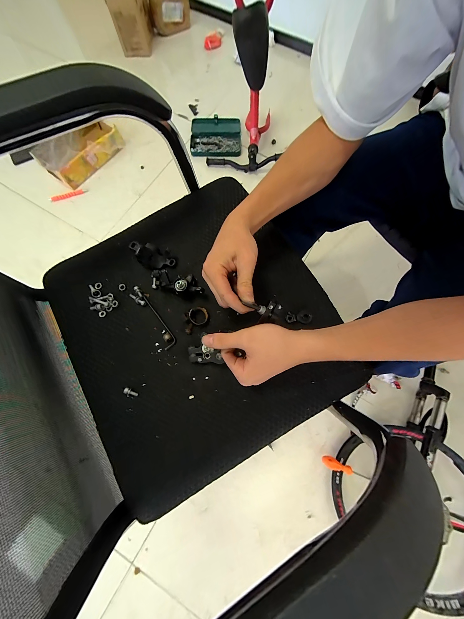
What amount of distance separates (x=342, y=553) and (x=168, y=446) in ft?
0.838

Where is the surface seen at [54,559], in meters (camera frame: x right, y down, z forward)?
(-0.188, 0.265, 0.221)

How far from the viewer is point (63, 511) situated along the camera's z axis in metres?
0.260

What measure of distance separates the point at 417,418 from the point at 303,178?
87.7 centimetres

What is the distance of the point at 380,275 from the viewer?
0.835m

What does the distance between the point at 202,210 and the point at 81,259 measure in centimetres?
24.6

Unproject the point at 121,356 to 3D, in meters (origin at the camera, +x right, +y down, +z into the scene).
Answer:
(-0.188, 0.080, 0.355)

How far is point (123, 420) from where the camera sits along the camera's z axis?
328mm

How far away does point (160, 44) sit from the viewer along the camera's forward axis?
1160 millimetres

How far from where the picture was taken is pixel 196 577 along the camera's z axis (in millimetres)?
621

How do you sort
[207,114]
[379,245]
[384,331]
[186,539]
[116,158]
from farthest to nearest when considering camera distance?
[207,114] → [116,158] → [379,245] → [186,539] → [384,331]

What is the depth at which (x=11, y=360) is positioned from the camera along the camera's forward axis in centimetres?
31.9

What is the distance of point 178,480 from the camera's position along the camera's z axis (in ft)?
1.007

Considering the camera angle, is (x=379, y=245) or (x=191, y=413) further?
(x=379, y=245)

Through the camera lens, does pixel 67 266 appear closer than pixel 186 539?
Yes

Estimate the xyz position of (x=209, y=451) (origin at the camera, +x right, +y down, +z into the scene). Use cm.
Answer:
(-3.4, 21.6, 31.8)

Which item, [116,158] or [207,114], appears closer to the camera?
[116,158]

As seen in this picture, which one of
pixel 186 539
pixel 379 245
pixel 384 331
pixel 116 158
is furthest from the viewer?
pixel 116 158

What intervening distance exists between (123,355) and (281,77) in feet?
5.597

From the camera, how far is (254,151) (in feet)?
3.008

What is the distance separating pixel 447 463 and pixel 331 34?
1.247 meters

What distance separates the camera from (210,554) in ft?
2.119

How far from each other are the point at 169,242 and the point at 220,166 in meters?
0.838
